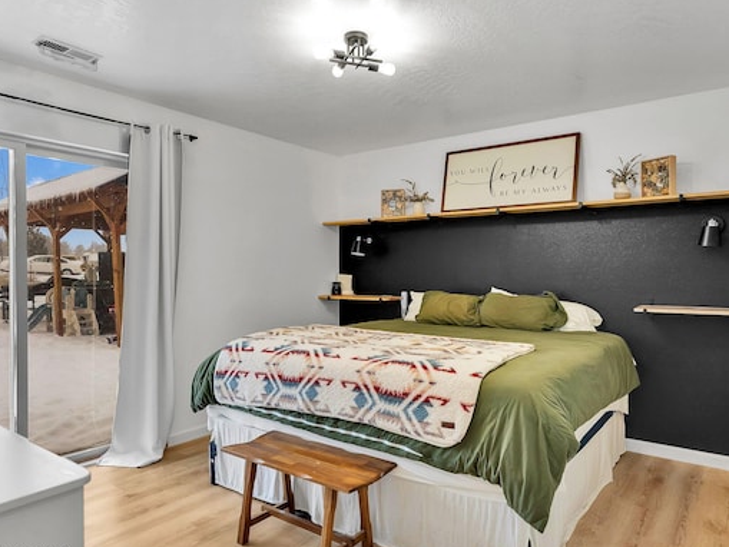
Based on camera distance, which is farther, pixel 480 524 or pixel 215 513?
pixel 215 513

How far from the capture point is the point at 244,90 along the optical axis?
3.31m

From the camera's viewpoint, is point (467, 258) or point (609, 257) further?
point (467, 258)

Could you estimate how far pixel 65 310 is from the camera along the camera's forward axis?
334 cm

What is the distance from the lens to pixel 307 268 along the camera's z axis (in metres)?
4.79

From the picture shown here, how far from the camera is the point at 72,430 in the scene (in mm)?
3381

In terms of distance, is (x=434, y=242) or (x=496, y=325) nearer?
(x=496, y=325)

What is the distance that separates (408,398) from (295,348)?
2.61 ft

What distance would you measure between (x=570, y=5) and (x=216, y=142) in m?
2.76

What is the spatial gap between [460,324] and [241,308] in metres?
1.79

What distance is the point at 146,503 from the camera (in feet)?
9.05

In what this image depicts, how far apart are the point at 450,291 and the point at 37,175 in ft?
10.2

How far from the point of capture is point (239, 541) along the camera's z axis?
92.0 inches

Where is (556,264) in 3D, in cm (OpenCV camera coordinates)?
(147, -7, 379)

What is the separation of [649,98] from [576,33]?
1227 millimetres

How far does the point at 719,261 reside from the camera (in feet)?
10.3

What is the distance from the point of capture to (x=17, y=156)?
3041mm

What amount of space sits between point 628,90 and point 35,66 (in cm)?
361

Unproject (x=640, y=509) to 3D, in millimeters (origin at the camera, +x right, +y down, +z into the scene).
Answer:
(1470, 1252, 2613)

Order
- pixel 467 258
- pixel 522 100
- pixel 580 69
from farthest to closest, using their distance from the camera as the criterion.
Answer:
1. pixel 467 258
2. pixel 522 100
3. pixel 580 69

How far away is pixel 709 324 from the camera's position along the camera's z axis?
3.18 meters

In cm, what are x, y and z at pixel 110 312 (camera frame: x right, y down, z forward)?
(-176, 28, 356)

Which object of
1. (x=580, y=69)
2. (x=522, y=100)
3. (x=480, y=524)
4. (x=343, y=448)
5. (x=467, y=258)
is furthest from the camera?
(x=467, y=258)
